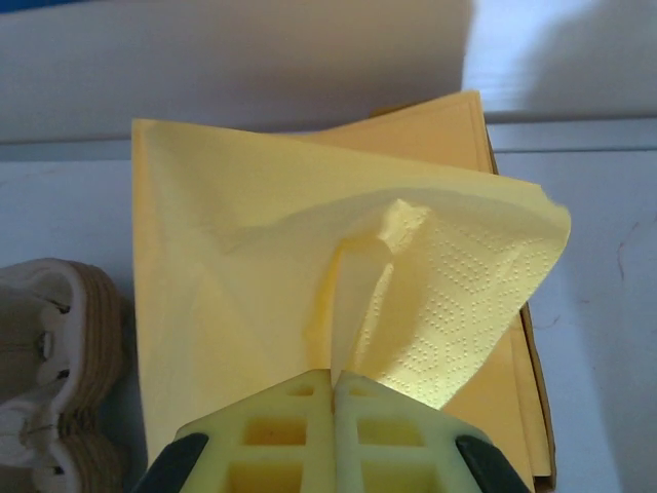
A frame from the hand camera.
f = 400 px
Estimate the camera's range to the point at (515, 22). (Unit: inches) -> 8.1
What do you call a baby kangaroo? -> A joey
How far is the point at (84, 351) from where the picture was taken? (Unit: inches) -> 9.5
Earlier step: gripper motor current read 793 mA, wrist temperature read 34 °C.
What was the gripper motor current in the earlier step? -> 793 mA
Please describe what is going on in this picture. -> A gripper with two pale yellow fingers is pinching a thin yellow sheet that looks like a paper napkin. More yellow-orange sheets lie underneath it on a white surface. A stack of molded pulp carriers sits off to the left.
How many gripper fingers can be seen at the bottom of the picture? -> There are two gripper fingers.
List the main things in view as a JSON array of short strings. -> ["yellow napkin", "pile of yellow-orange sheets", "molded pulp carriers", "gripper fingers", "white surface"]
